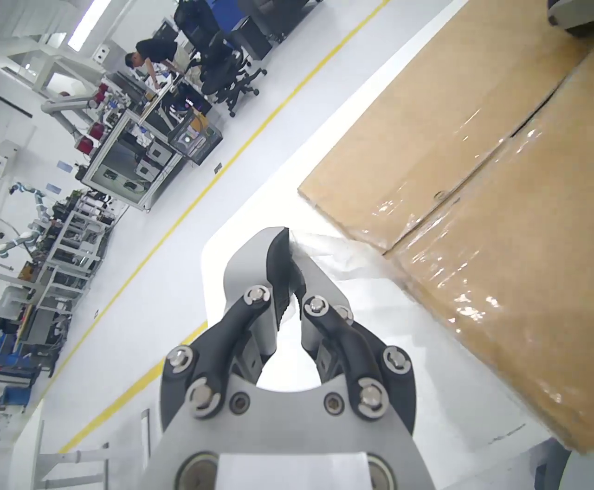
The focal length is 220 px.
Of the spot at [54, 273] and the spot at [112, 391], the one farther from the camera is the spot at [54, 273].
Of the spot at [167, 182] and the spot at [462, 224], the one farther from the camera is the spot at [167, 182].
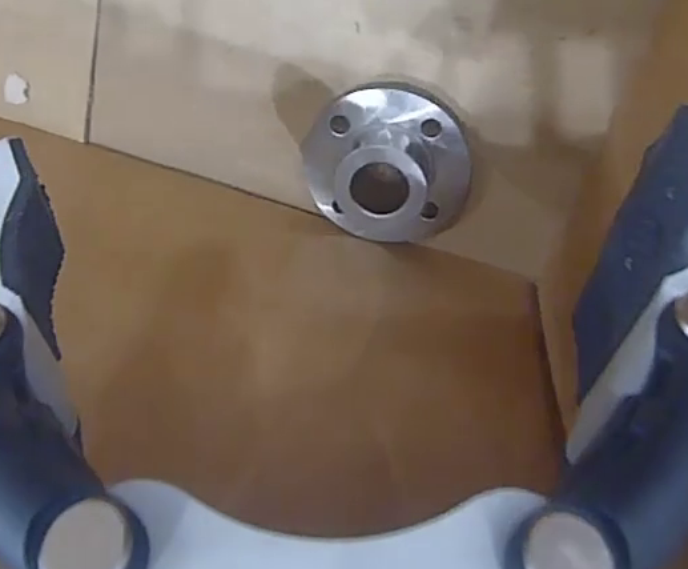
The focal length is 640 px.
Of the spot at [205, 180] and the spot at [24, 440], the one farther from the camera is the spot at [205, 180].
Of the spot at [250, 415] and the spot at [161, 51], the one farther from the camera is the spot at [161, 51].
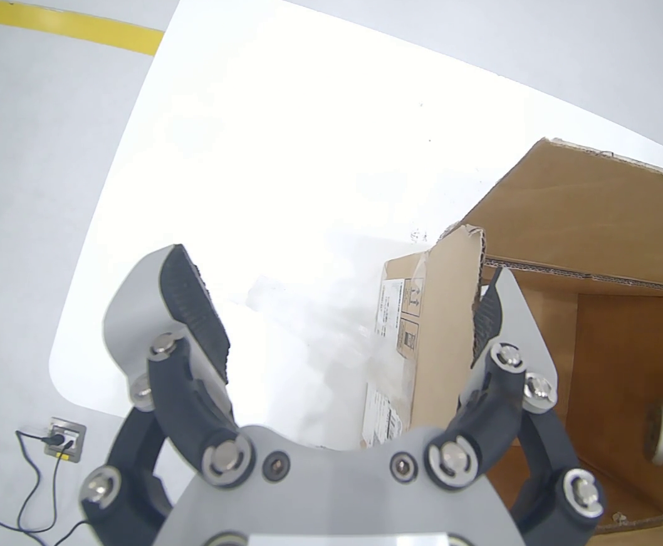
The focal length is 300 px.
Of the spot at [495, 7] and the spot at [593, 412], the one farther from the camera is the spot at [495, 7].
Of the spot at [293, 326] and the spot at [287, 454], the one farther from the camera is the spot at [293, 326].
